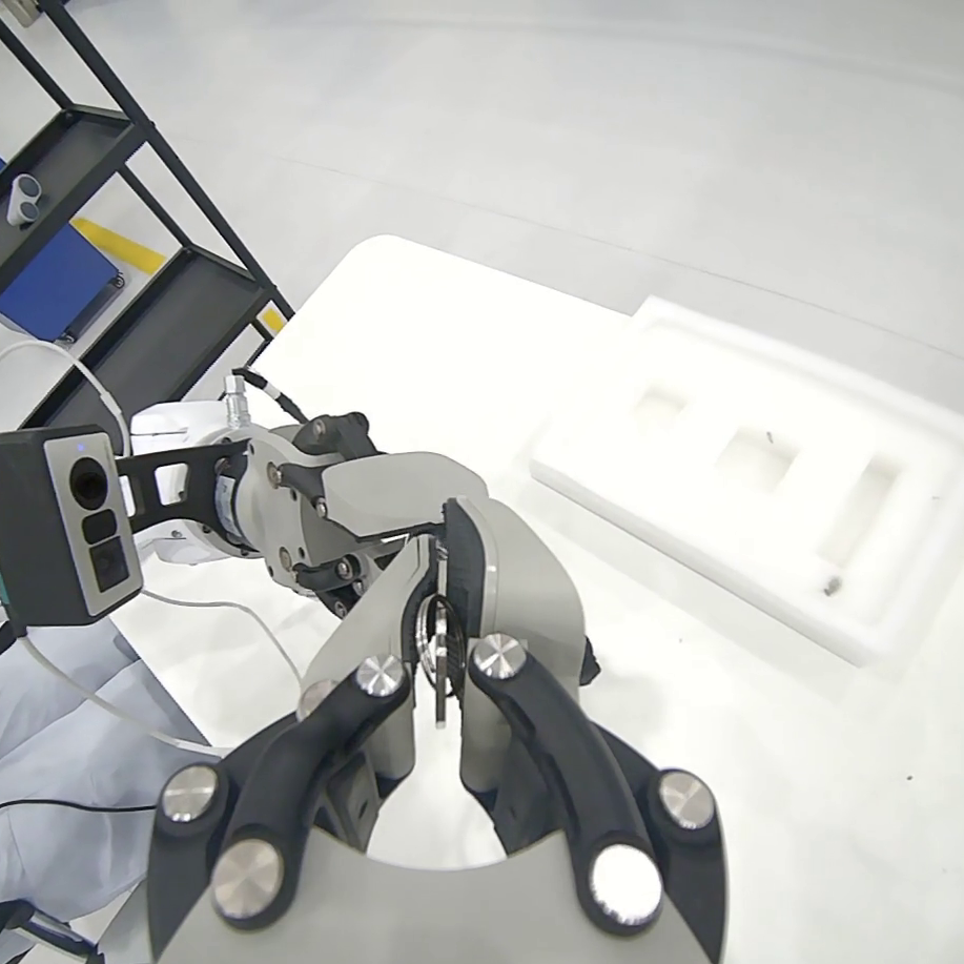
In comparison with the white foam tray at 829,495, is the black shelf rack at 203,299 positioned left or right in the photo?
left
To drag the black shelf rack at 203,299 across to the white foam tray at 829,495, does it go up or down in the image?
down
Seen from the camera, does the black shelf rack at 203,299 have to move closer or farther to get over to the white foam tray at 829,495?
closer
